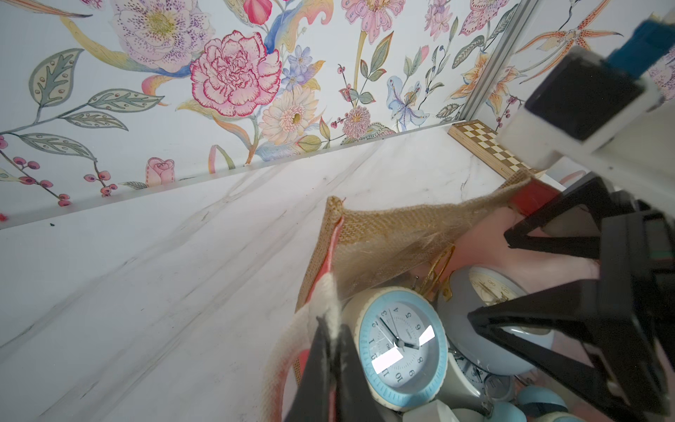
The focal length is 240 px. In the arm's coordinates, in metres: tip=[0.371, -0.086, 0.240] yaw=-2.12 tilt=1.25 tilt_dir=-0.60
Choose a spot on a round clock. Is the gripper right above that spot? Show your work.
Round clock: pixel (392, 320)
Where the gripper would land: (304, 411)
Gap right in the picture ≈ 0.059 m
Gap up in the picture ≈ 0.041 m
Picture right, in the arm's axes = (cos(yaw), sin(yaw)) = (cos(-2.12), sin(-2.12)) = (-0.522, -0.853)
Picture up, in the arm's axes = (-sin(yaw), cos(yaw)) = (0.853, -0.522)
Move = gap right × picture right + gap up × picture up = 0.059 × (-0.522, -0.853) + 0.041 × (0.853, -0.522) = (0.004, -0.072) m
New position = tip + move = (0.371, -0.086) + (0.004, -0.072) = (0.375, -0.158) m
Distance to move = √(0.004² + (-0.072)²) = 0.072 m
Lined up (within 0.02 m)? 0.072 ≥ 0.02, so no
